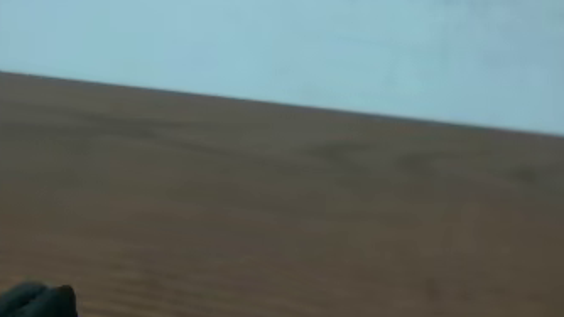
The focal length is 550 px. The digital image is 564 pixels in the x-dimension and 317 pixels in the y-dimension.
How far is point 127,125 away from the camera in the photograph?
572 mm

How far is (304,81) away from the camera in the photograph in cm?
61.8

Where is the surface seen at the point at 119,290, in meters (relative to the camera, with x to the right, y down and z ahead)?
(-0.105, 0.086, 0.375)

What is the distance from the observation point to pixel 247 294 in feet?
1.236

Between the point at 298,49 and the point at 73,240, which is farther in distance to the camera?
the point at 298,49

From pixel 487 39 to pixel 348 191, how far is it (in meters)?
0.237

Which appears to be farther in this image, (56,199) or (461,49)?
(461,49)

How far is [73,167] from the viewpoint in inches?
19.63

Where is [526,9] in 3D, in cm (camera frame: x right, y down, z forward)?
(25.5, -15.6, 54.3)

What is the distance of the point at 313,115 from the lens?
0.615 m

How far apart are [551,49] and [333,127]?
24.9 centimetres

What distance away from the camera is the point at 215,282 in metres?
0.385

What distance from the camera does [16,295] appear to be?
91mm

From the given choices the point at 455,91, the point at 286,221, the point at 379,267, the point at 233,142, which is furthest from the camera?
the point at 455,91

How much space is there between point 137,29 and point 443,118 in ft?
1.177

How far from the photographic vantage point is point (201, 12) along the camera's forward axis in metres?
0.596

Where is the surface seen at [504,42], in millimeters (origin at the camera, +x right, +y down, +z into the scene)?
(239, -124, 564)

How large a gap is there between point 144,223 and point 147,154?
0.342ft

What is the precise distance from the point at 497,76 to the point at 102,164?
0.415m

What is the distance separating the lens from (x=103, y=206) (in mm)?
452

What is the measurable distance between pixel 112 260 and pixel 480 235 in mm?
283

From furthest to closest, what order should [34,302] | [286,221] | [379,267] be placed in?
[286,221]
[379,267]
[34,302]

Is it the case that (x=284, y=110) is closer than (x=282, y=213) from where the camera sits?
No
